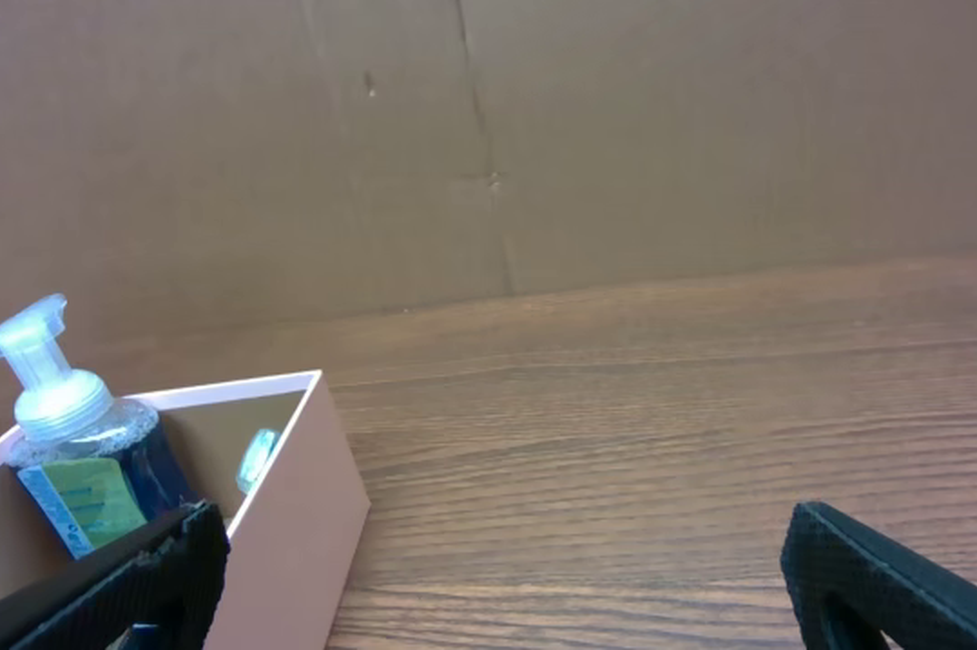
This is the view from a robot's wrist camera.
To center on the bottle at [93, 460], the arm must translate left.
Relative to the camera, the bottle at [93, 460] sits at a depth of 31.3 cm.
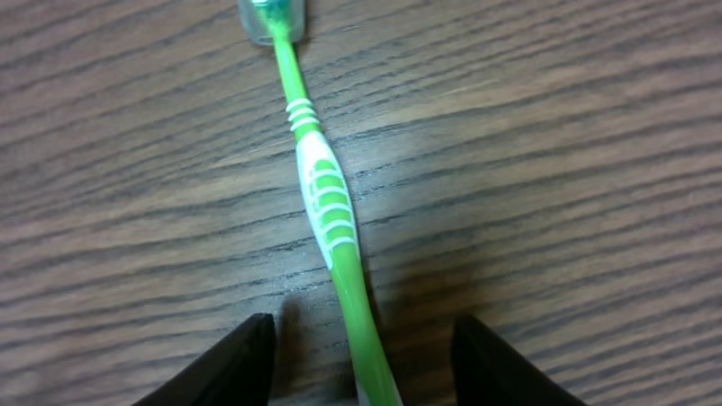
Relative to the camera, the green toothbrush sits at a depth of 9.9 cm.
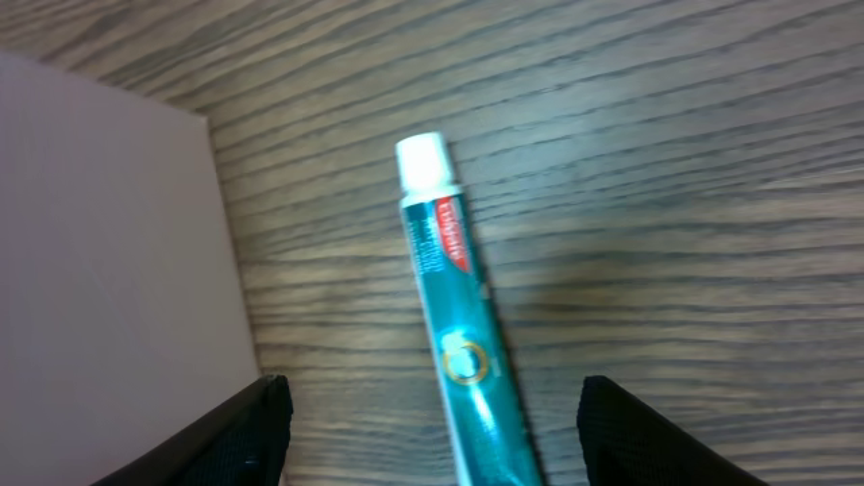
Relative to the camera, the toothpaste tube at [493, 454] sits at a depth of 14.7 cm.
